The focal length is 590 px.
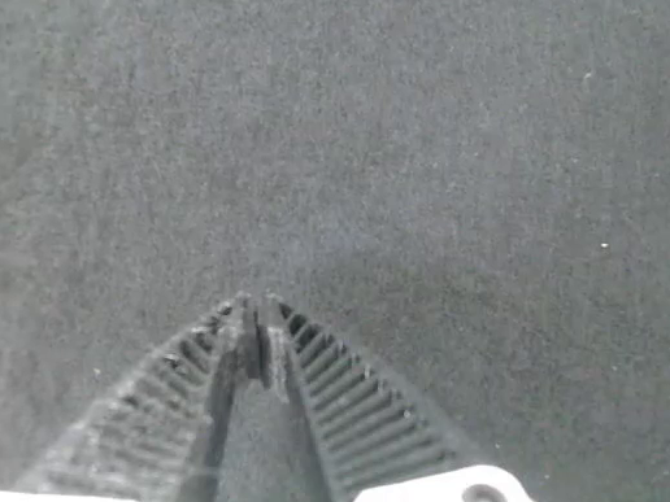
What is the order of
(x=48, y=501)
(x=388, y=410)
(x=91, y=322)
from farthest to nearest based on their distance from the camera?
1. (x=91, y=322)
2. (x=388, y=410)
3. (x=48, y=501)

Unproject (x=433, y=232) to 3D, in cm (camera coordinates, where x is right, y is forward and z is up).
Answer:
(2.6, 15.7, 0.5)

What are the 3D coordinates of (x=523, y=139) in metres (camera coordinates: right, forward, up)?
(0.051, 0.162, 0.030)

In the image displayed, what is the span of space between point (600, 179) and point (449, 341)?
60 mm

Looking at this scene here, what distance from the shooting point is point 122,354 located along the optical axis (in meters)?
0.15

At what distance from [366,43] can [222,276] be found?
0.07 m

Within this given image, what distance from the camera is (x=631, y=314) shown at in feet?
0.53

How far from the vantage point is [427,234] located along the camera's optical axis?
157 mm

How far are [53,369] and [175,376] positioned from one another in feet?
0.21

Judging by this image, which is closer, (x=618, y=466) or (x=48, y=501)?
(x=48, y=501)

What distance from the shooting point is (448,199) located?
0.16m

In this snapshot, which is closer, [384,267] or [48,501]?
[48,501]

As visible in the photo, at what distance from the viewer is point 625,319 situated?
0.527 feet

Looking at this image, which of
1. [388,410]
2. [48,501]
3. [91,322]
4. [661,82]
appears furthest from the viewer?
[661,82]

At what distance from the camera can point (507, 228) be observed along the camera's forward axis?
0.16 metres

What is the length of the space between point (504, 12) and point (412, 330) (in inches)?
3.59

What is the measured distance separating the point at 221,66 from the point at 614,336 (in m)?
0.13

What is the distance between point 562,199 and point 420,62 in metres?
0.05

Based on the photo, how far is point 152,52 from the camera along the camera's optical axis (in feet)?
0.50

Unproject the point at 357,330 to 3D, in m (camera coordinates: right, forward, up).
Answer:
(0.006, 0.153, -0.020)

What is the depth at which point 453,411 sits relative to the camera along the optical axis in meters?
0.15

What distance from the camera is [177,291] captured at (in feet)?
0.49
